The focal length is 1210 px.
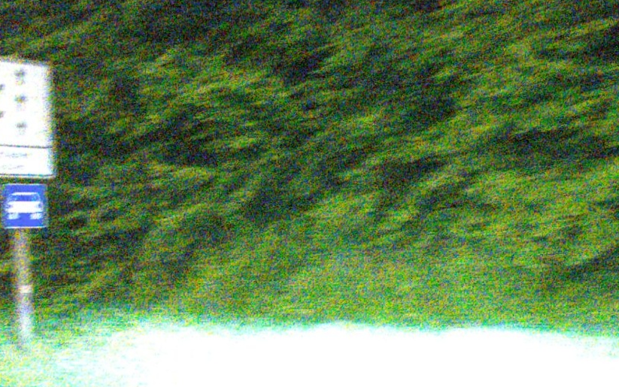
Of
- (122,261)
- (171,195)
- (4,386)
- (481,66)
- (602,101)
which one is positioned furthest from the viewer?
(122,261)

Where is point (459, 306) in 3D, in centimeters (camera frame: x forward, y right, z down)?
(1409, 176, 126)

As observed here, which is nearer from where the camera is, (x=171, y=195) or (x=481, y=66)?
(x=481, y=66)

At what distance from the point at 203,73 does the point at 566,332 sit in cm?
705

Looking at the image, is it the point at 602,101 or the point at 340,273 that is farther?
the point at 340,273

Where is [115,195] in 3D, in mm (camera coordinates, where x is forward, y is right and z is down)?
(18448, -2898, 36)

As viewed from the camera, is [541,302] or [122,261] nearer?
[541,302]

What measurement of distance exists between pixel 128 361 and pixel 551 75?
5.84 m

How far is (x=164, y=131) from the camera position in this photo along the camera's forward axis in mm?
18161

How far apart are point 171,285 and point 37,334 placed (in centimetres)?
216

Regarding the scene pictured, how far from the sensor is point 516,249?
1471 cm

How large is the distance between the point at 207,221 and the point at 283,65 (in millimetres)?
2392

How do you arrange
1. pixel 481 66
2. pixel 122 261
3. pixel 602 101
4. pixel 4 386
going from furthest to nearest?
pixel 122 261
pixel 4 386
pixel 481 66
pixel 602 101

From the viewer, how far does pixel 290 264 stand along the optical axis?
16674 mm

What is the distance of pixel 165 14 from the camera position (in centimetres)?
1999

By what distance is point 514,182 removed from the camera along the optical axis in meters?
13.3

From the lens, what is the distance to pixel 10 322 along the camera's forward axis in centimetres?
1960

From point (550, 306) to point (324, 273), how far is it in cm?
414

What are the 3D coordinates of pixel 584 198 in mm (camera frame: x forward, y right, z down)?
(12508, 2854, 38)

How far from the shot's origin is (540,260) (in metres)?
14.1

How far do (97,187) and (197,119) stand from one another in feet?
8.35

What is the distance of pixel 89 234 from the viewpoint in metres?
18.6

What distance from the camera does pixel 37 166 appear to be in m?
17.7
